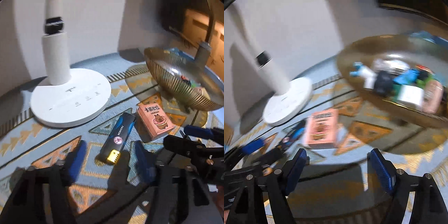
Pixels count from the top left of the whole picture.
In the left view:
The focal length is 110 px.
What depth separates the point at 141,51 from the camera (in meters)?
0.371

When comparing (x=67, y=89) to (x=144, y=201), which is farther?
(x=67, y=89)

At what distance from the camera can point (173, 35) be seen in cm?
41.0

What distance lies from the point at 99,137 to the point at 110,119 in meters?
0.034

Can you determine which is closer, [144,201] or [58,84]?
[144,201]

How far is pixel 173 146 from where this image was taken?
103 millimetres

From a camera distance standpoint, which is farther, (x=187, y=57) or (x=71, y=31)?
(x=187, y=57)

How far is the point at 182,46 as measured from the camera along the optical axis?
544mm

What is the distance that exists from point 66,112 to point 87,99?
0.039 meters

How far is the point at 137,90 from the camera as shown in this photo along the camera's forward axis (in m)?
0.224

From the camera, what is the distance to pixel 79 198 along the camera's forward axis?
8.6 centimetres

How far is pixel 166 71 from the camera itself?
15.8 cm

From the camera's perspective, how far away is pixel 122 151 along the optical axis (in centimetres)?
13.2

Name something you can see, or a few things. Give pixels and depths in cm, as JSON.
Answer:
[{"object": "lighter", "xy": [119, 136], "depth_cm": 13.5}, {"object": "table", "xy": [59, 141], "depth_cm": 13.0}]

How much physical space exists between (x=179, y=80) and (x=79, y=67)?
238 millimetres

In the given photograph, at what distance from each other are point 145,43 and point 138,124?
0.369m

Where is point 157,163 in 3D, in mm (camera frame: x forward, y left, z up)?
(74, -38, -42)

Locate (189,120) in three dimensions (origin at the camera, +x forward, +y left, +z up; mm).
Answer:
(185, -169, -17)
